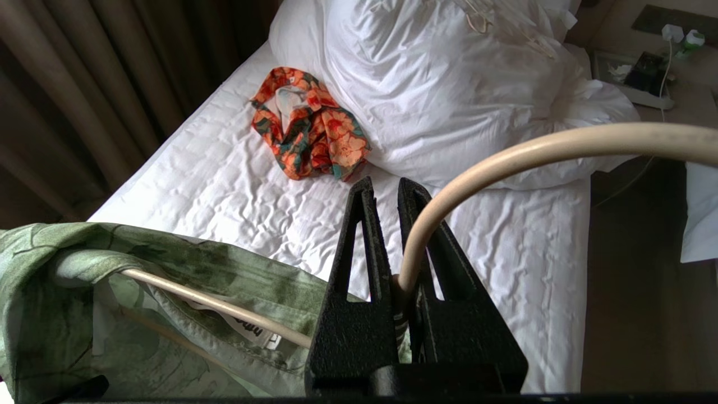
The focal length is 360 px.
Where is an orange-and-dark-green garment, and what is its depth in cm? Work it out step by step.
Position in the image: (308, 134)
Endpoints: (274, 158), (335, 100)
Size in the image = √((335 - 274)² + (158 - 100)²) = 84 px
Physical size ≈ 23.5 cm
Depth = focal length · physical size / size in the image = 360 · 23.5 / 84 = 100.7 cm
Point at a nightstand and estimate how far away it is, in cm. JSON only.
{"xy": [692, 93], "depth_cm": 146.1}
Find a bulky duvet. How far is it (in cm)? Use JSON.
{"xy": [448, 85], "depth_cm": 86.0}
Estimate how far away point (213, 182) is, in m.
0.97
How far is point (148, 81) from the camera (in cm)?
157.2
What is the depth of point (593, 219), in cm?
177.3
